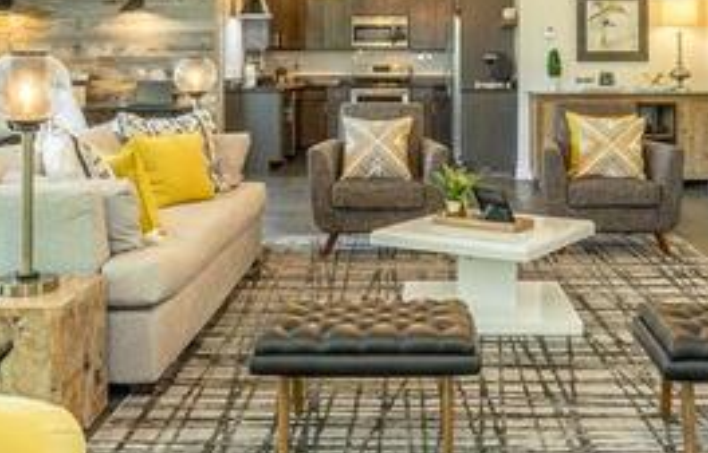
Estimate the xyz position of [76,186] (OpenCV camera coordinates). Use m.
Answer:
(-1.04, -0.15, 4.33)

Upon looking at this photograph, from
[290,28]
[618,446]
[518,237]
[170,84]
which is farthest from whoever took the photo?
[290,28]

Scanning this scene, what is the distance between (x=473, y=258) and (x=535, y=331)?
0.51 m

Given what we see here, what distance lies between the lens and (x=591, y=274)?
6514 mm

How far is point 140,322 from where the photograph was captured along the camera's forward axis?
4291mm

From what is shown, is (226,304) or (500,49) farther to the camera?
(500,49)

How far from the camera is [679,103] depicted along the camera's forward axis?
10.6m

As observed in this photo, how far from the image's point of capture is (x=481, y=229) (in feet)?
17.0

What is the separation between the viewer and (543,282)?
19.5 ft

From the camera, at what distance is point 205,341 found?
514 centimetres

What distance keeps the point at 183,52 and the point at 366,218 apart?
17.6 ft

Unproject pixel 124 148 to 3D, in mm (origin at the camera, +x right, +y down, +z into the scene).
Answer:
(-1115, -383, 5603)

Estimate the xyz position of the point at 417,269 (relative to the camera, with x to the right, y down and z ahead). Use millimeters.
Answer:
(377, 252, 6647)

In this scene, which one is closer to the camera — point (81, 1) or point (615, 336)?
point (615, 336)

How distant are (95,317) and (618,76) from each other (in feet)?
27.5

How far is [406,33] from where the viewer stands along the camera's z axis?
14733 mm

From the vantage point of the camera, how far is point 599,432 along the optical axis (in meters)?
3.75

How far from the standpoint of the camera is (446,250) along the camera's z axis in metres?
4.99

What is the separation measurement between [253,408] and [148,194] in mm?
1325

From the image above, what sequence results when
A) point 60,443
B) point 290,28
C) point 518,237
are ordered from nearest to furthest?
point 60,443 < point 518,237 < point 290,28

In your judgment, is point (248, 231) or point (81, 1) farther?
point (81, 1)

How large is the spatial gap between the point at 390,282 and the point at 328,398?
206 centimetres

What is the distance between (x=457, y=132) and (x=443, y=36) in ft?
9.27
